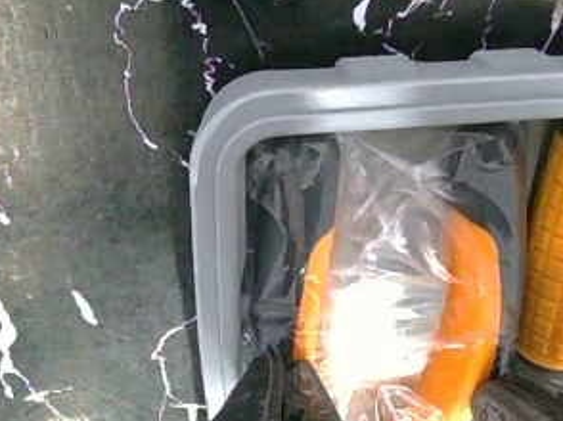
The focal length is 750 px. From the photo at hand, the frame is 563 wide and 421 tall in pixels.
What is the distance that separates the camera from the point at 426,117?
12.8 centimetres

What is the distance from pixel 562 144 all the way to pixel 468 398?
2.26 inches

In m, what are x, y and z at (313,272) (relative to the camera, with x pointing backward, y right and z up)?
(-0.137, 0.006, -0.012)

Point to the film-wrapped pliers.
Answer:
[401,326]

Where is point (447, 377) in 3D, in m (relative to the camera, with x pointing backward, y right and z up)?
(-0.157, 0.035, -0.036)

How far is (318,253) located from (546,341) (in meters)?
0.060

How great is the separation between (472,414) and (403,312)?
32 mm

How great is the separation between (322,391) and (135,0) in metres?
0.076

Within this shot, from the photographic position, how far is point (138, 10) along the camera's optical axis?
0.136 metres

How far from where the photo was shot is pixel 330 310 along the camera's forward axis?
144 mm

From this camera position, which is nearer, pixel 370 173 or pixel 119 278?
pixel 370 173

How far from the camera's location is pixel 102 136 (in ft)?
0.481

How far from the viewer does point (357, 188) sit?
5.33 inches

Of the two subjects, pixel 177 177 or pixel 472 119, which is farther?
pixel 177 177

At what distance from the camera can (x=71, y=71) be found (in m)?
0.140

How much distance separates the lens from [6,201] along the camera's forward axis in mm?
151

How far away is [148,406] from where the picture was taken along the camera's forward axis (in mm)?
183
